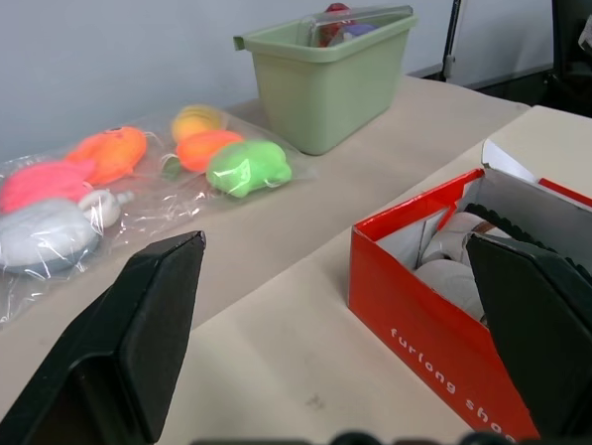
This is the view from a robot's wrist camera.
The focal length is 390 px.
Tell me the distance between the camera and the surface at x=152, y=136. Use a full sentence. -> Along the camera's viewing axis, the surface at x=152, y=136 is 0.528 m out.
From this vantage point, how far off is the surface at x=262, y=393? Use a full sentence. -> The surface at x=262, y=393 lies at roughly 0.250 m from the camera.
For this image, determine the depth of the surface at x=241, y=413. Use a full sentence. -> The scene depth at the surface at x=241, y=413 is 0.239 m.
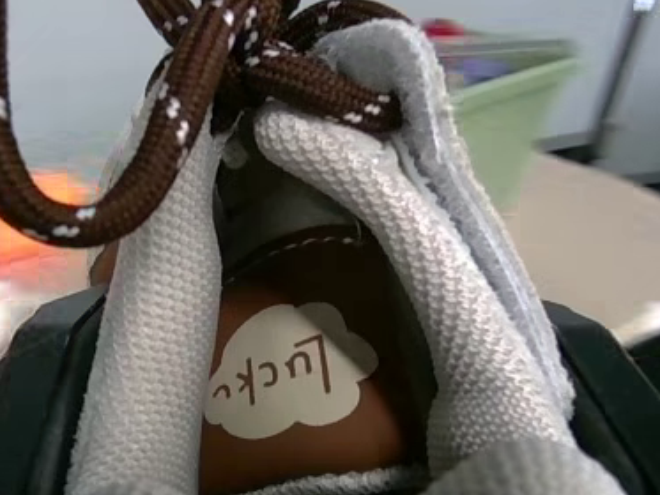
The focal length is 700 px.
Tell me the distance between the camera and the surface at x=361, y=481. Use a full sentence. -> Along the camera's viewing axis, the surface at x=361, y=481 is 0.073 m out.
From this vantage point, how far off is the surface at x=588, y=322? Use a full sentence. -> The surface at x=588, y=322 lies at roughly 0.081 m from the camera.
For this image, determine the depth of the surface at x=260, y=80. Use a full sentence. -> The scene depth at the surface at x=260, y=80 is 0.071 m.
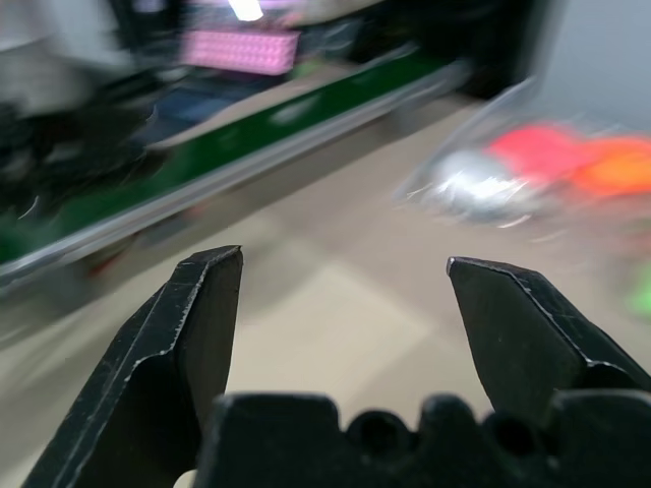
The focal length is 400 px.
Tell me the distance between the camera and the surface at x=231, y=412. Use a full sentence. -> Along the camera's viewing axis, the surface at x=231, y=412 is 0.050 m out.
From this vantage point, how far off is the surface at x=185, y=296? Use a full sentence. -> The surface at x=185, y=296 lies at roughly 0.069 m from the camera.
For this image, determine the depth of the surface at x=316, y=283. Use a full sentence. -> The scene depth at the surface at x=316, y=283 is 0.366 m.
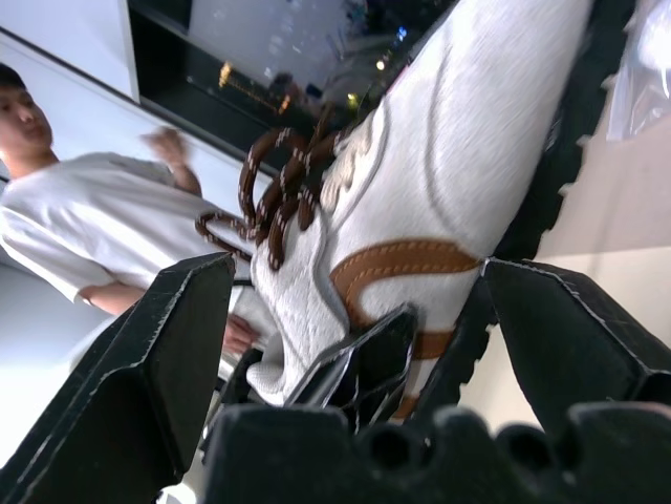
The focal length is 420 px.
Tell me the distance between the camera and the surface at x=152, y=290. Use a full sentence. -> Along the camera's viewing axis, the surface at x=152, y=290 is 0.072 m out.
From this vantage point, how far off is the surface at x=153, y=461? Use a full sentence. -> The surface at x=153, y=461 lies at roughly 0.064 m from the camera.
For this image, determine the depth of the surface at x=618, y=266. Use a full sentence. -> The scene depth at the surface at x=618, y=266 is 0.285 m.
